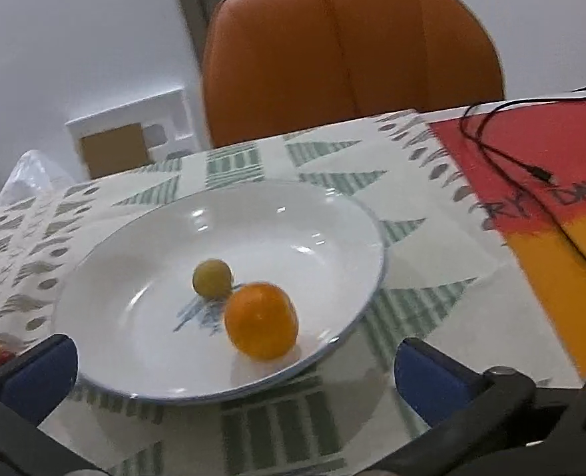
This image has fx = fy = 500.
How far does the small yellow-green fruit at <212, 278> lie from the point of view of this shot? The small yellow-green fruit at <212, 278> appears at a camera distance of 0.309 meters.
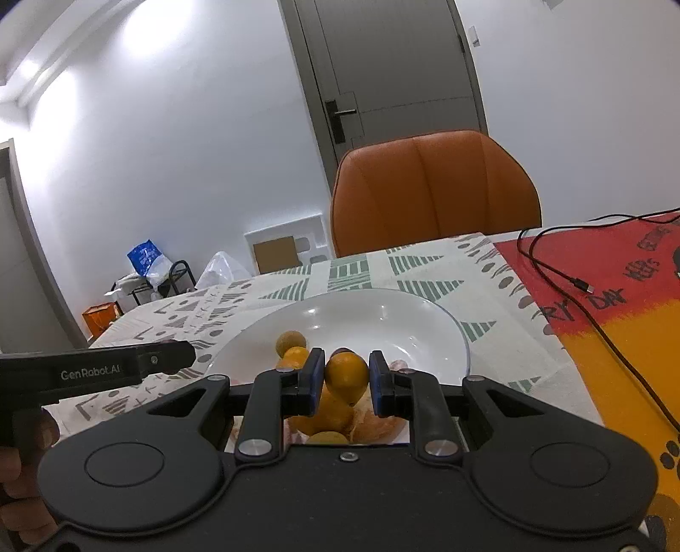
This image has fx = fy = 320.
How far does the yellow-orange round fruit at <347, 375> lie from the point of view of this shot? The yellow-orange round fruit at <347, 375> appears at a camera distance of 0.119 meters.
